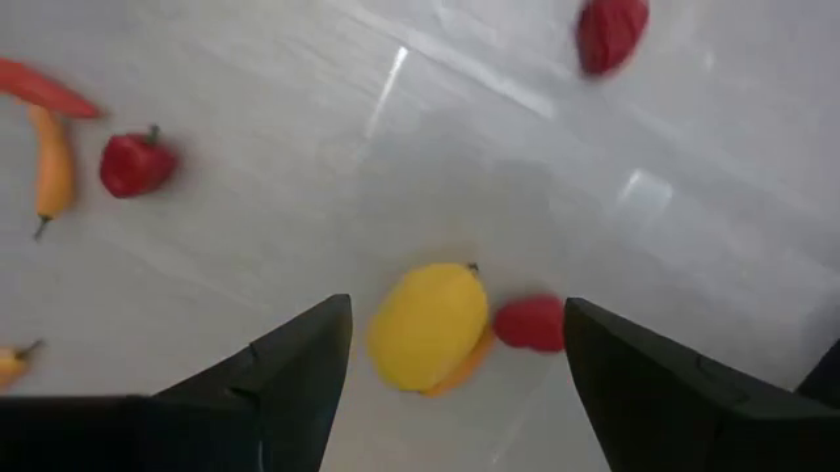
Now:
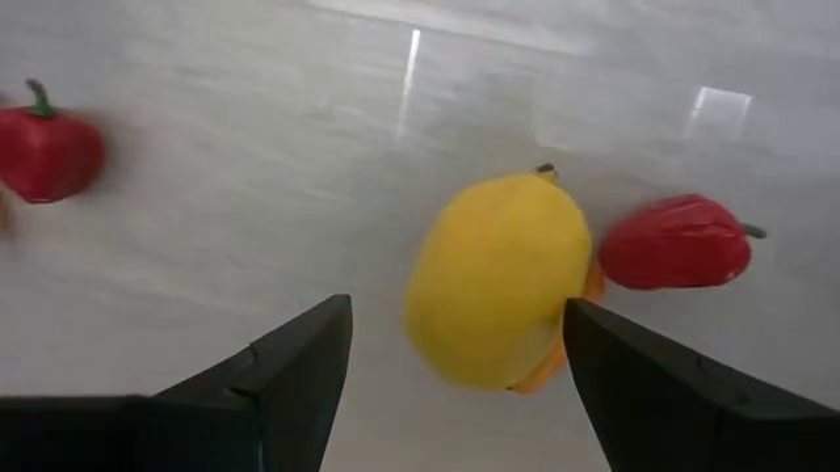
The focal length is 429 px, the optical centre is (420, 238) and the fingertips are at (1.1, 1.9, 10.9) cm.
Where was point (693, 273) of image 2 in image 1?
[542, 343]
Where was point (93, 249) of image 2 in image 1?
[142, 236]
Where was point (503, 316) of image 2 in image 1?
[430, 348]
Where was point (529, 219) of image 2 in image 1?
[456, 297]
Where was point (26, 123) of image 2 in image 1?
[136, 148]
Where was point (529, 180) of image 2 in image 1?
[461, 271]
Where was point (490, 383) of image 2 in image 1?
[412, 388]
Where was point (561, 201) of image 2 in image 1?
[476, 290]
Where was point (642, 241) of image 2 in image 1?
[519, 319]
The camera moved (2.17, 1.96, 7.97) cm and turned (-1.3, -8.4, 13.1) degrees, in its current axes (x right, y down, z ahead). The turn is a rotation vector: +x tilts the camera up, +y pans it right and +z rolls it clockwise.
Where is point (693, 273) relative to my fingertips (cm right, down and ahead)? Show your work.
Match in image 1: (542, 343)
Lens distortion: small
Without the rotation = (542, 343) rotated by (1.3, 8.4, -13.1) degrees = (633, 299)
Shift in x = 633 - 693 = -60 px
Pixels from centre = 633 - 420 = 213 px
Depth = (focal length × move right - pixels from centre × move ahead) / shift = (429 × 2.17 - 213 × 7.97) / (-60) = (930.93 - 1697.61) / (-60) = -766.68 / (-60) = 12.8 cm
Right of the camera = (x - centre x) × depth / focal length = (693 - 420) × 12.8 / 429 = 8.1 cm
Down from the camera = (y - centre y) × depth / focal length = (273 - 238) × 12.8 / 429 = 1.0 cm
From the fingertips = (right, down, depth) - fingertips = (8.1, 1.0, 12.8) - (1.1, 1.9, 10.9) = (7.0, -0.9, 1.9) cm
Between the fingers? no
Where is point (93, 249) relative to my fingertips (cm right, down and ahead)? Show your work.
Match in image 1: (142, 236)
Lens distortion: small
Without the rotation = (142, 236) rotated by (1.3, 8.4, -13.1) degrees = (229, 278)
Shift in x = 229 - 93 = 136 px
Pixels from centre = 229 - 420 = -191 px
Depth = (focal length × move right - pixels from centre × move ahead) / shift = (429 × 2.17 - (-191) × 7.97) / 136 = (930.93 - (-1522.27)) / 136 = 2453.2 / 136 = 18.0 cm
Right of the camera ≈ -13.9 cm
Down from the camera ≈ 0.5 cm
From the fingertips = (right, down, depth) - fingertips = (-13.9, 0.5, 18.0) - (1.1, 1.9, 10.9) = (-15.0, -1.4, 7.1) cm
Between the fingers? no
